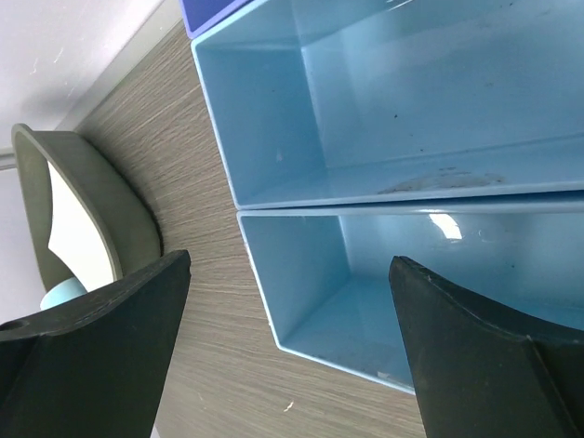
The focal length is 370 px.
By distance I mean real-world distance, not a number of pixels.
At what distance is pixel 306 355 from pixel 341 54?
148mm

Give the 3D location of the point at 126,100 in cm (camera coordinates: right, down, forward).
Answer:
(-16.3, -11.6, 35.7)

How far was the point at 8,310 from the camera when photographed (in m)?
0.581

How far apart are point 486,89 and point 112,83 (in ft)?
1.140

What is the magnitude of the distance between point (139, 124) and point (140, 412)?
1.007ft

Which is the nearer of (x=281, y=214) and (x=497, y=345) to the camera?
(x=497, y=345)

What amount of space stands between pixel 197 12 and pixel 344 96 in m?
0.082

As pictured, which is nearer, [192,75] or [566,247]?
[566,247]

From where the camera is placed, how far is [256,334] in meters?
0.327

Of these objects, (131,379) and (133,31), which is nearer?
(131,379)

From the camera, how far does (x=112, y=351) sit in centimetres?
8.8

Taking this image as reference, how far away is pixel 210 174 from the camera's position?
0.298m

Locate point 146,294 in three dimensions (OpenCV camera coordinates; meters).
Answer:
(-0.043, 0.022, 0.108)

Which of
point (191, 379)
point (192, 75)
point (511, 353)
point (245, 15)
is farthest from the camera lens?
point (191, 379)

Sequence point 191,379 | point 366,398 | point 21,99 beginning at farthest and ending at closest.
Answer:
point 191,379
point 21,99
point 366,398

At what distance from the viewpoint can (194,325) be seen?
0.407 metres

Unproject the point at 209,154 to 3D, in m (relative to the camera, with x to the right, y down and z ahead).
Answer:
(-0.066, -0.051, 0.291)

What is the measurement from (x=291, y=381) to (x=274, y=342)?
0.037 meters

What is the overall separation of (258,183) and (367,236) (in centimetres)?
7.4

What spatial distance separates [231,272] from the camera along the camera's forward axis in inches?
12.71

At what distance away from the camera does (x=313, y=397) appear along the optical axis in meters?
0.298

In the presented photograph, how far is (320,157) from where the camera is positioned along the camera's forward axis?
0.207 m

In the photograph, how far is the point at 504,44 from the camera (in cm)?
13.8
